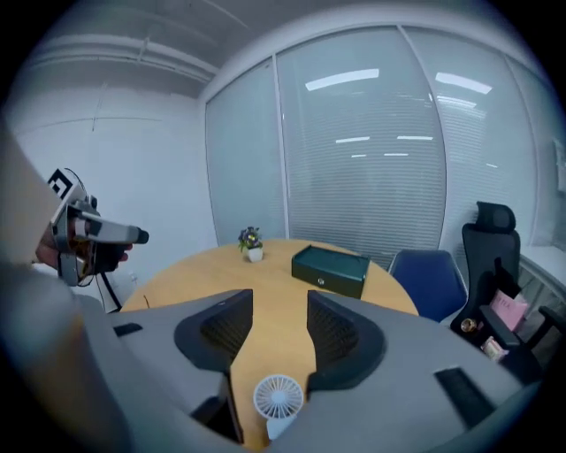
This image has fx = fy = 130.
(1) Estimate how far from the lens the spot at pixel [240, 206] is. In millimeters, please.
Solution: About 1361 mm.
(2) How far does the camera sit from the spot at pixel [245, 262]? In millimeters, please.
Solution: I'd say 617 mm.
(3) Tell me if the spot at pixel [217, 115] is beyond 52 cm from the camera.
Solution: yes
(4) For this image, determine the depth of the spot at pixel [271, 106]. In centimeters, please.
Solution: Roughly 91.1 cm from the viewpoint.
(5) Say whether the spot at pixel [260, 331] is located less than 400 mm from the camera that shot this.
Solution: yes
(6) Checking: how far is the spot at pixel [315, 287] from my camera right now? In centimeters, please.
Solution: I'd say 41.4 cm.
